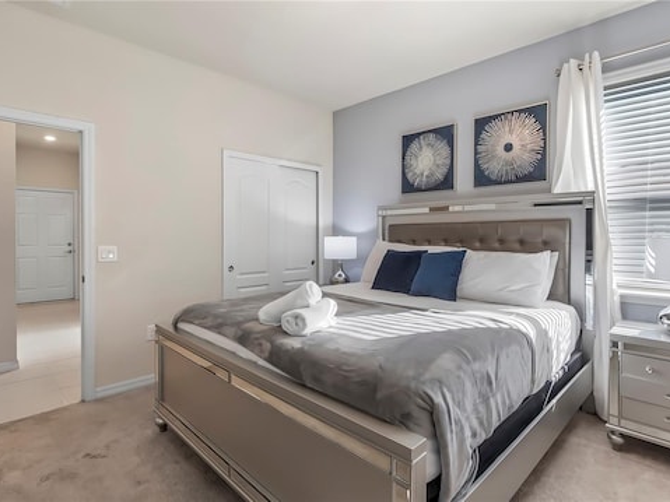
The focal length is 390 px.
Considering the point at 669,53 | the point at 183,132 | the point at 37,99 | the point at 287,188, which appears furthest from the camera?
the point at 287,188

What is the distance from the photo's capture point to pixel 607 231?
2.45 meters

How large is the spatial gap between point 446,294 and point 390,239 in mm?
1333

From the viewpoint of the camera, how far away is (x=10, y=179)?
156 inches

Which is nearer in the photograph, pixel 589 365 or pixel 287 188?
pixel 589 365

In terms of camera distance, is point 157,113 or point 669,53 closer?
point 669,53

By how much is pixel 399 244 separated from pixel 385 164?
3.20 ft

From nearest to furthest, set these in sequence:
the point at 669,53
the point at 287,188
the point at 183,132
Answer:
the point at 669,53, the point at 183,132, the point at 287,188

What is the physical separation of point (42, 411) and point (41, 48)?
2.51m

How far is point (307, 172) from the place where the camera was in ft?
14.8

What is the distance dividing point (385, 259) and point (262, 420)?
1812mm

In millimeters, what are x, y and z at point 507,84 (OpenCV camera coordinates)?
(1418, -1366, 3074)

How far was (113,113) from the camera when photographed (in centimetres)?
319

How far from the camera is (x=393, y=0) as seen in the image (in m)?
2.48

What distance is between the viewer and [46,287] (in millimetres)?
7320

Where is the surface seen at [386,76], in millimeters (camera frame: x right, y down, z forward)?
(500, -1642, 3630)

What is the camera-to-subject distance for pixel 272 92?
410 centimetres

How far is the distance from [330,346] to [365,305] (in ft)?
3.17

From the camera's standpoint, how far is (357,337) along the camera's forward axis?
5.41ft

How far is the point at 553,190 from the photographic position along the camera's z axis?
2736mm

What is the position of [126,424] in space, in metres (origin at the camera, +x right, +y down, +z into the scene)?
(-1.33, 1.12, 2.67)

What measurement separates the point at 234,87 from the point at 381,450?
3.60 meters

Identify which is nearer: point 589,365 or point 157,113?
point 589,365
